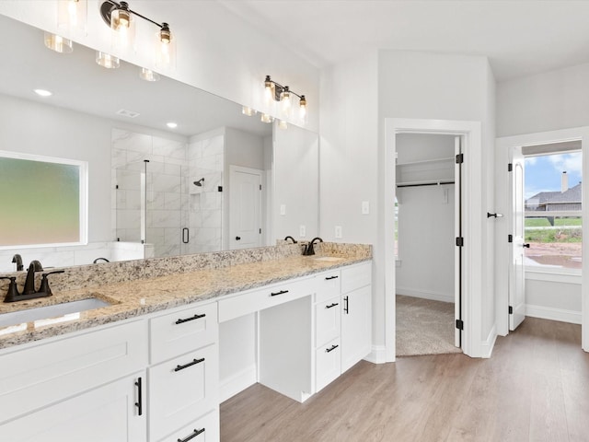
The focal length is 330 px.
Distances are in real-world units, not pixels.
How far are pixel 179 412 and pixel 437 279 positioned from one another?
426 centimetres

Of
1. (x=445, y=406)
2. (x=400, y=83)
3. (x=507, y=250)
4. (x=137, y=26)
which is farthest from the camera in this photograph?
(x=507, y=250)

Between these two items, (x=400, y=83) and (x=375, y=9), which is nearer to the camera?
(x=375, y=9)

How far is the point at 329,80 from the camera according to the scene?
3.21 meters

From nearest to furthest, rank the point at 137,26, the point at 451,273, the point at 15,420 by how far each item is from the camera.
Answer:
1. the point at 15,420
2. the point at 137,26
3. the point at 451,273

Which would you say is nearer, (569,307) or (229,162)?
(229,162)

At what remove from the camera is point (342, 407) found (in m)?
2.18

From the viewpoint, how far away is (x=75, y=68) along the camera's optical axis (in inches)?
64.4

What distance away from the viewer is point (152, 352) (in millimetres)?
1335

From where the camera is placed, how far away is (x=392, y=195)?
2.91 m

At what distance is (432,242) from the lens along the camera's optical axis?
4840 mm

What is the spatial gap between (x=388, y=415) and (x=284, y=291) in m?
1.04

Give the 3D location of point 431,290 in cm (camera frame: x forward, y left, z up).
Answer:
(487, -202, -103)

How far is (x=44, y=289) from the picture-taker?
1471 millimetres

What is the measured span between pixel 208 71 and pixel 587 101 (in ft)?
11.7

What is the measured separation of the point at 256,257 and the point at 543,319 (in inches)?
148

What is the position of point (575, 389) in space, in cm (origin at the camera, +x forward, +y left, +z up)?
(241, -206, -123)

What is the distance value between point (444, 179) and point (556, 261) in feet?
5.64

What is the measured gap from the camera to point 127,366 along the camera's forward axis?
1.25m

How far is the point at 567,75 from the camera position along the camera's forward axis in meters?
3.31

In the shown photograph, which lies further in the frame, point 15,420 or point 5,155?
point 5,155

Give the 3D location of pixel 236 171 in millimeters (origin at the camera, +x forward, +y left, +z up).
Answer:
(2467, 438, 369)

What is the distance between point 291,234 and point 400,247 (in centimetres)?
278
